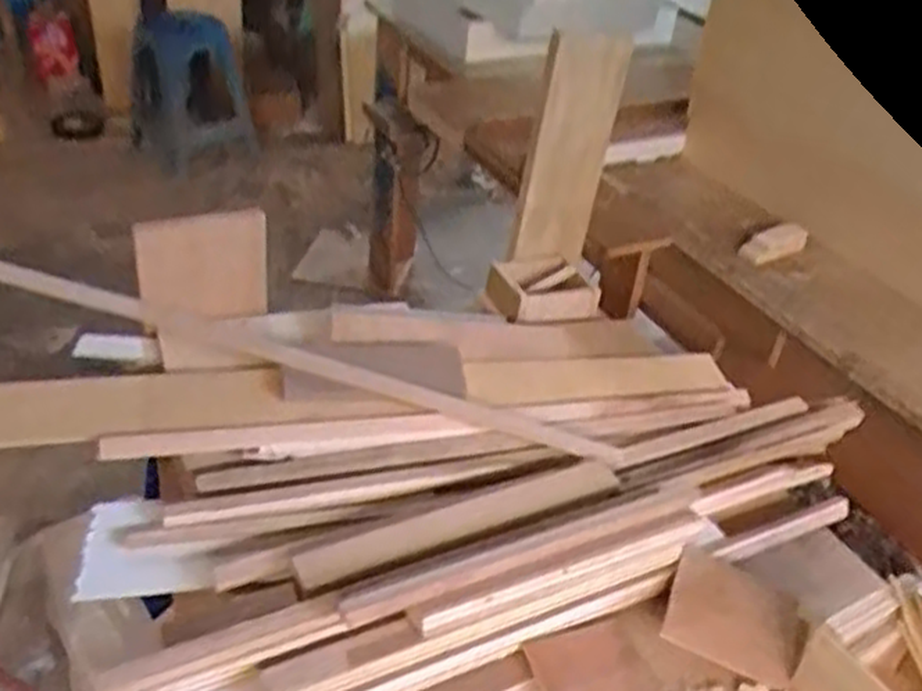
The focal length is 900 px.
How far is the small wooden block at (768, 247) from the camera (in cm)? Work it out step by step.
Endpoints: (738, 255), (807, 231)
Real span ≈ 10.0 cm
Span in the image = √((807 − 738)² + (255 − 231)²) = 73 px
Depth = focal length × real span ÷ span in the image = 900 × 10.0 ÷ 73 = 123.3 cm
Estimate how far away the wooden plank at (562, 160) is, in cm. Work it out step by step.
Endpoints: (594, 33), (548, 257)
Real span ≈ 25.6 cm
Span in the image = √((594 − 548)² + (257 − 33)²) = 229 px
Depth = focal length × real span ÷ span in the image = 900 × 25.6 ÷ 229 = 100.6 cm
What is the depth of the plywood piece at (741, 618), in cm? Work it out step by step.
Endpoints: (671, 588), (802, 649)
Real span ≈ 11.7 cm
Span in the image = √((802 − 671)² + (649 − 588)²) = 145 px
Depth = focal length × real span ÷ span in the image = 900 × 11.7 ÷ 145 = 72.6 cm
